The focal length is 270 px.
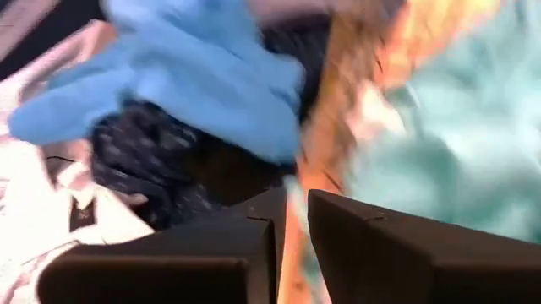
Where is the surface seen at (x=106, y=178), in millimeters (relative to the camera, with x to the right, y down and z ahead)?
(-115, 18, 193)

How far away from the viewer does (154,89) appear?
7.73 inches

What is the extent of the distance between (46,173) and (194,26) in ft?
0.845

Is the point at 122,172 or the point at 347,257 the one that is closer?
the point at 347,257

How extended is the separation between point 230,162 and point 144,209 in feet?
0.322

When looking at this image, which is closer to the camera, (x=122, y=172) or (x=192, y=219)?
(x=122, y=172)

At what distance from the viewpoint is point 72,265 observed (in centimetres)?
3.4

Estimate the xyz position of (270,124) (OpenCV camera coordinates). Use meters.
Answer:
(0.000, -0.022, 0.208)

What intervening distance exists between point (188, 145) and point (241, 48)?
0.090m

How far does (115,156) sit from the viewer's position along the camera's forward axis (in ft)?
0.640

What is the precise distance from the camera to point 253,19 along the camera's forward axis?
0.788ft

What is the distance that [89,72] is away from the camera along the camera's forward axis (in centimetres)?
25.9

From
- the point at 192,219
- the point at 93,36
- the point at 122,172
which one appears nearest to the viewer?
the point at 122,172

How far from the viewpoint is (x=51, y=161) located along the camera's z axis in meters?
0.316

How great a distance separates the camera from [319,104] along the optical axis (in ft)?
0.796

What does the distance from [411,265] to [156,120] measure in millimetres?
195

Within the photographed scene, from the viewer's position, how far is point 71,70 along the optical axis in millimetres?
266
